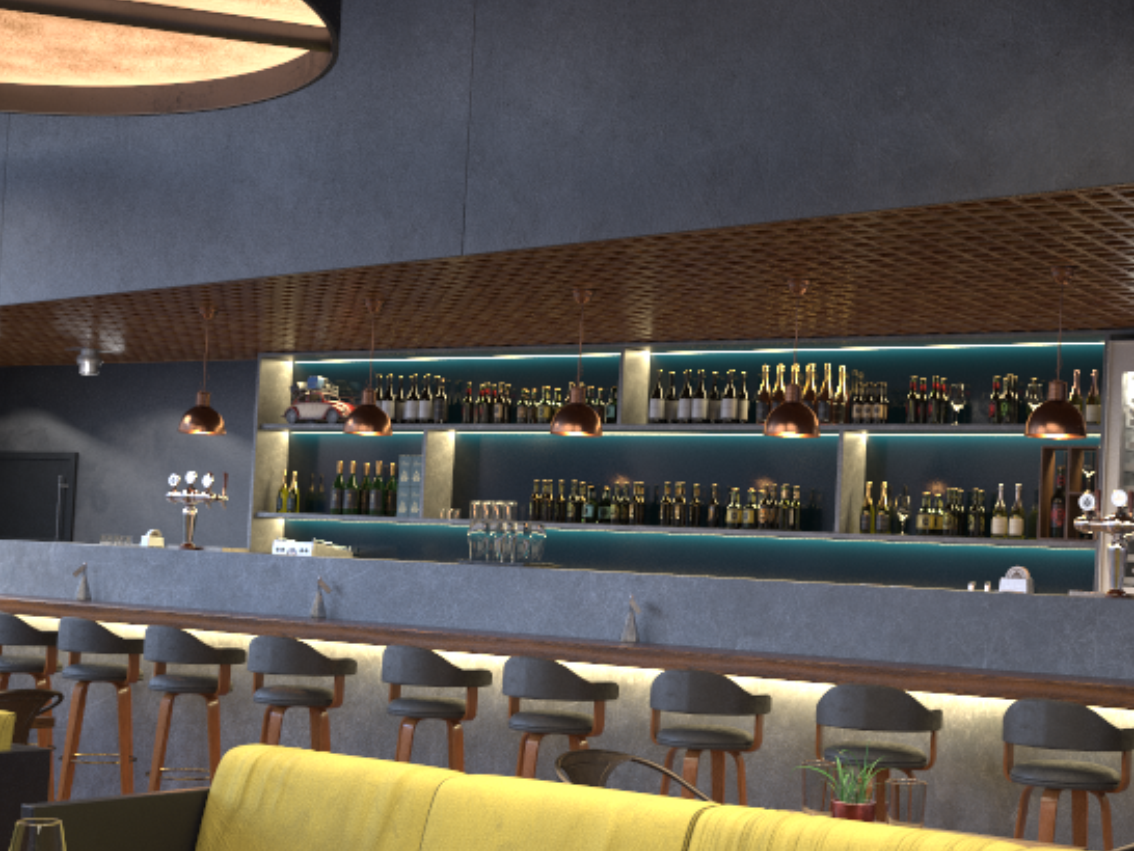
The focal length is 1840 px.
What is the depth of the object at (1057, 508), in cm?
923.8
